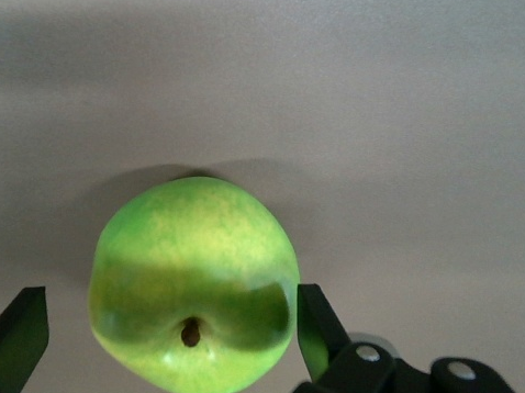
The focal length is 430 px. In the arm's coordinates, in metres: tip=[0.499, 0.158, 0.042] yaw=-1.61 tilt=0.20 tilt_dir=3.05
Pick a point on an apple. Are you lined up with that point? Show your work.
Apple: at (192, 285)
Spot straight below the gripper: (172, 293)
Gap right in the picture ≈ 0.008 m
Gap up in the picture ≈ 0.022 m
Picture right, in the arm's axes = (cos(yaw), sin(yaw)) = (cos(-1.61), sin(-1.61)) = (-0.039, -0.999)
Picture up, in the arm's axes = (-sin(yaw), cos(yaw)) = (0.999, -0.039)
Move = gap right × picture right + gap up × picture up = 0.008 × (-0.039, -0.999) + 0.022 × (0.999, -0.039) = (0.022, -0.009) m
New position = tip + move = (0.499, 0.158) + (0.022, -0.009) = (0.521, 0.149) m
Length of the move = √(0.022² + (-0.009)²) = 0.024 m
Lined up (within 0.02 m)? 0.024 ≥ 0.02, so no
